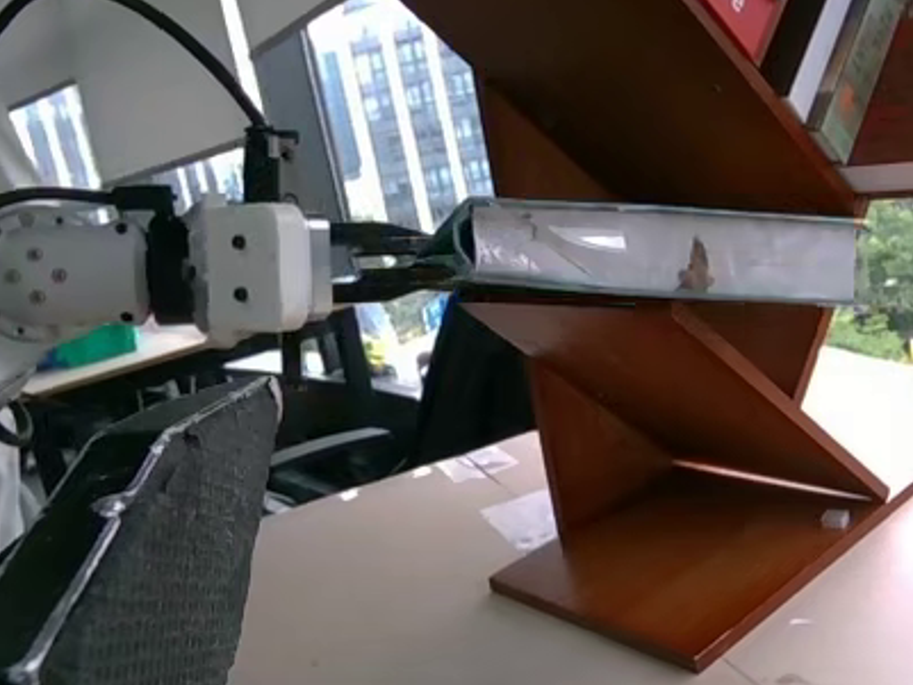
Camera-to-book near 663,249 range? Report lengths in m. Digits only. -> 0.358
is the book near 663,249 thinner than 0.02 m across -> no
